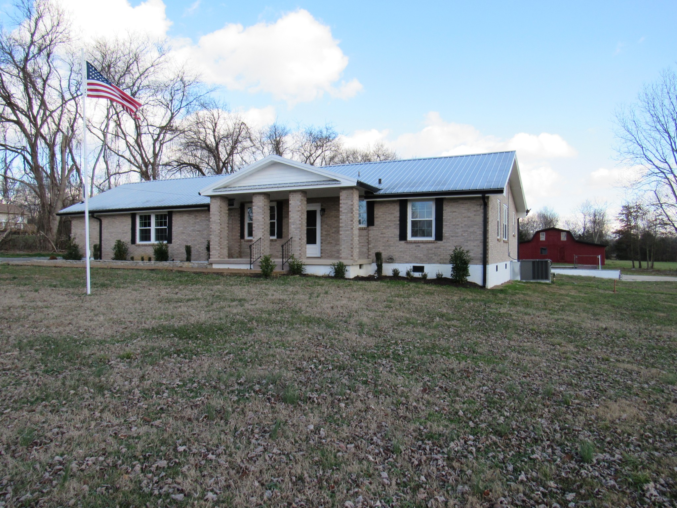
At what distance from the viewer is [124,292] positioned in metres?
10.4

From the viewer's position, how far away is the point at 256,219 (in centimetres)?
1520

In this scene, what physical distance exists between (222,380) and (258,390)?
0.52m

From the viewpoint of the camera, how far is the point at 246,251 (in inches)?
672

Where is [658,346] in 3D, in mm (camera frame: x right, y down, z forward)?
(5474, 1587, 6742)

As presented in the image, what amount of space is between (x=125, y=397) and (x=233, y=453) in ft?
5.40

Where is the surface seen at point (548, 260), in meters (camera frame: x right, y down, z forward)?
(9.52, 0.28, 17.83)

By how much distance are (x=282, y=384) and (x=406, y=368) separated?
1635 mm

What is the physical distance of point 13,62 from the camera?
2645 cm

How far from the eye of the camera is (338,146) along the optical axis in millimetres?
39969

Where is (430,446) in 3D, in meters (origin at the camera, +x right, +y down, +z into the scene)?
(0.76, 1.59, 3.27)

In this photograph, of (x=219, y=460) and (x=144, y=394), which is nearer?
(x=219, y=460)

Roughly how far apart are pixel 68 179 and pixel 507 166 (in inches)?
1320

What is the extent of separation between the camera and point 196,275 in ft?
46.6

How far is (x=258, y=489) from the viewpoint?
2.70m

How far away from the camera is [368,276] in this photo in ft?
47.4

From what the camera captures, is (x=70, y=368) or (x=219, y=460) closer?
(x=219, y=460)

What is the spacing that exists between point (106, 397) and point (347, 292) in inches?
294

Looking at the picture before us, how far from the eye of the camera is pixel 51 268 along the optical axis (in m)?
16.1

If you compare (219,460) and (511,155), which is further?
(511,155)

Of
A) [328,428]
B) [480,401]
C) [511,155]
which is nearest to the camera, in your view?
[328,428]

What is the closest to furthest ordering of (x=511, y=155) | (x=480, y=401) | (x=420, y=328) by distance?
1. (x=480, y=401)
2. (x=420, y=328)
3. (x=511, y=155)

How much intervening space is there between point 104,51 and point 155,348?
33.2 meters
